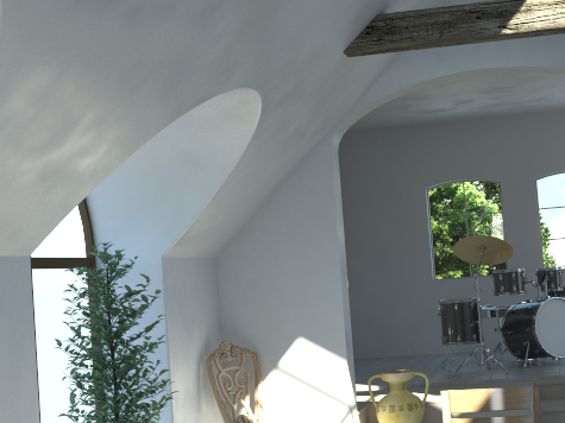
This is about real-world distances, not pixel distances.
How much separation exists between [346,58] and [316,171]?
1.36m

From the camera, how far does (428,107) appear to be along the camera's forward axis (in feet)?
39.6

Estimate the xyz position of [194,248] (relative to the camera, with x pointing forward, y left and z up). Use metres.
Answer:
(7.98, 0.65, -0.28)

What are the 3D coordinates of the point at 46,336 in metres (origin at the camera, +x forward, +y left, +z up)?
(6.92, 1.50, -0.80)

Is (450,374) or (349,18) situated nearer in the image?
(349,18)

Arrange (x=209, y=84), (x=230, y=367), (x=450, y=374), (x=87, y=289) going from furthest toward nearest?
1. (x=450, y=374)
2. (x=230, y=367)
3. (x=87, y=289)
4. (x=209, y=84)

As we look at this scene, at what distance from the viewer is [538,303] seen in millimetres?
10732

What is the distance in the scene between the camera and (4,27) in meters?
3.94

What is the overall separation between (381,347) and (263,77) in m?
7.65

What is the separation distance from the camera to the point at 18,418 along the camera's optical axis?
5.44 metres

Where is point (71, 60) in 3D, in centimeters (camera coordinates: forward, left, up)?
(448, 87, 63)

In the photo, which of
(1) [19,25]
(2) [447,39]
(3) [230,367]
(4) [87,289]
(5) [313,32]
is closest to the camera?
(1) [19,25]

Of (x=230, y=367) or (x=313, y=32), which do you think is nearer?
(x=313, y=32)

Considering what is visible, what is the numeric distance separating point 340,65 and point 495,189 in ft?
20.9

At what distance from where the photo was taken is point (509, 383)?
9.63m

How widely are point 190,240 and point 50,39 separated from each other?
3.62 meters

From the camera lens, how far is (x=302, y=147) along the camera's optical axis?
818 centimetres

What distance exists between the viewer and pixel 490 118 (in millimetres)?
13218

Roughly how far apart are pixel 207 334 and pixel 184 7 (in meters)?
3.87

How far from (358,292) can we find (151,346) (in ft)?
22.8

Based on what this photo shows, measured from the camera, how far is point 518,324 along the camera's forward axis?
1081 cm

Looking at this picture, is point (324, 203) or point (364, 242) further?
point (364, 242)

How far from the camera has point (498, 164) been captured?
13.2 meters
